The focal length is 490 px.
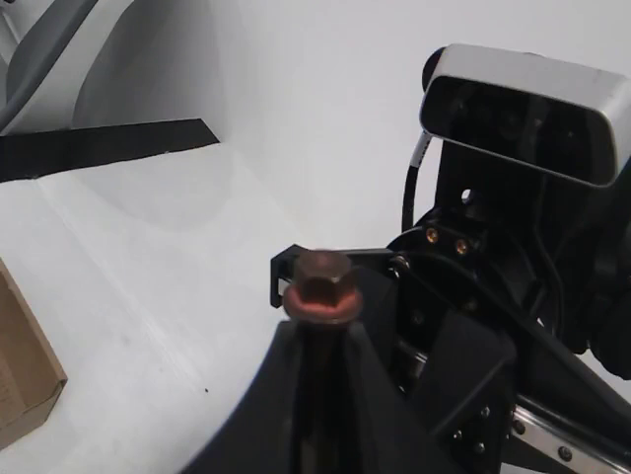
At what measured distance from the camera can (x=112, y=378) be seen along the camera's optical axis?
0.368 meters

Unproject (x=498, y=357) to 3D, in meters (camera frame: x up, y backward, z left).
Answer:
(-0.038, -0.132, -0.049)

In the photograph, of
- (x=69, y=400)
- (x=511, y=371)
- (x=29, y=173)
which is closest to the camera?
(x=511, y=371)

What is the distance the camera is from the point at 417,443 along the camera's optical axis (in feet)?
0.253

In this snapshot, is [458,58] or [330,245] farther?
[330,245]

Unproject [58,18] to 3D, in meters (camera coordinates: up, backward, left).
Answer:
(0.187, -0.464, 0.243)

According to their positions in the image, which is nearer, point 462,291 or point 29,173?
point 462,291

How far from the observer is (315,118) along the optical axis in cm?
60.6

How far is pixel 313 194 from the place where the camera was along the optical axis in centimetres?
62.8

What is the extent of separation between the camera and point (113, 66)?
0.733 m

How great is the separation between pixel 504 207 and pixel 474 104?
42mm

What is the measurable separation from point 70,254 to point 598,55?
501 mm

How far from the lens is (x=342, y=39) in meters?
0.563

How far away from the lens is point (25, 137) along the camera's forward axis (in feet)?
1.576

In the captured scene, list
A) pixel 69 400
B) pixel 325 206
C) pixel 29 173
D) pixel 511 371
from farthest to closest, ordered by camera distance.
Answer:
pixel 325 206, pixel 29 173, pixel 69 400, pixel 511 371

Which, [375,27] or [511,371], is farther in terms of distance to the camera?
[375,27]

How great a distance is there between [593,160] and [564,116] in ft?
0.054

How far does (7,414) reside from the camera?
0.270 meters

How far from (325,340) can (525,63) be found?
0.390 feet

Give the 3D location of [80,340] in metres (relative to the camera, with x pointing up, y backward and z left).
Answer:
(-0.094, -0.374, 0.179)

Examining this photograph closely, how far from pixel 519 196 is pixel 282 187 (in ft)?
1.590

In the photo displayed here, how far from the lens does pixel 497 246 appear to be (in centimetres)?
17.8

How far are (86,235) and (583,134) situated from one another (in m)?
0.420
